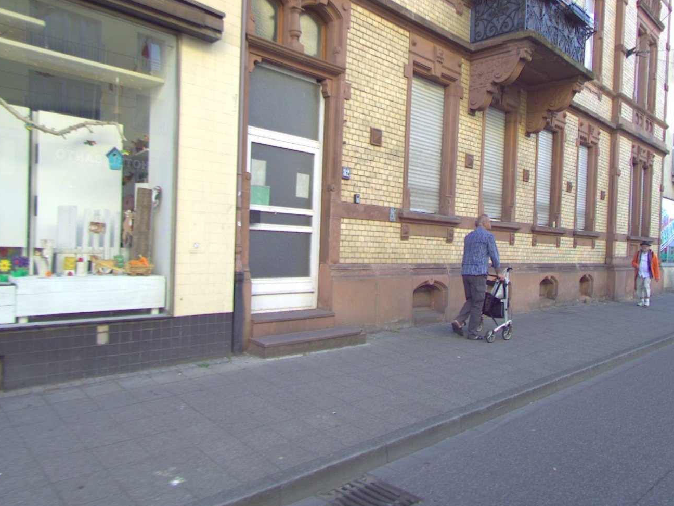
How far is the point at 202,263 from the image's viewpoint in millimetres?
5345

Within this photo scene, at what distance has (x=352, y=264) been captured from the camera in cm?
714

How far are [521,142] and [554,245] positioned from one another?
8.78 ft

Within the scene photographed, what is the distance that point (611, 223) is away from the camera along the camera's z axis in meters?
14.1

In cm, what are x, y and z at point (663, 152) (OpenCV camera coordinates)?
(1057, -314, 1694)

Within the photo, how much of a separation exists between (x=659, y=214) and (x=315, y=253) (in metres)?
14.7

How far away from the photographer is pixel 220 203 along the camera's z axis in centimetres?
548

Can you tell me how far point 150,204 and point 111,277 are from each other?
2.67 feet

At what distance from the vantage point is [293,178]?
6.79m

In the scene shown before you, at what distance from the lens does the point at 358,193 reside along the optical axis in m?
7.17

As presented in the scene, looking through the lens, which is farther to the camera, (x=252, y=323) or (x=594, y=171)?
(x=594, y=171)

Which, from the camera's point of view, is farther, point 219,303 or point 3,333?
point 219,303

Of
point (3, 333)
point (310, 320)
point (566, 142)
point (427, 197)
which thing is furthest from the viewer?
point (566, 142)

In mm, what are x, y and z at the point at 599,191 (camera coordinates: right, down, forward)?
(6797, -1520, 13527)

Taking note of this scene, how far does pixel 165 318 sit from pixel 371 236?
334 cm

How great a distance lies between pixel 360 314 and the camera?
7.18 meters

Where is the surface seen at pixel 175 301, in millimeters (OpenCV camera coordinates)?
(-1604, 465, 5083)

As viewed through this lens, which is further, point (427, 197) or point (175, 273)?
point (427, 197)

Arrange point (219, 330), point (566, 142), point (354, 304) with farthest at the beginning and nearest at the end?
1. point (566, 142)
2. point (354, 304)
3. point (219, 330)

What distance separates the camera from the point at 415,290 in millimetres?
8422

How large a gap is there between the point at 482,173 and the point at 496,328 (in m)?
3.10

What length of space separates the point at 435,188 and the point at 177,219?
5.02 m

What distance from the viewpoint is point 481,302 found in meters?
7.54
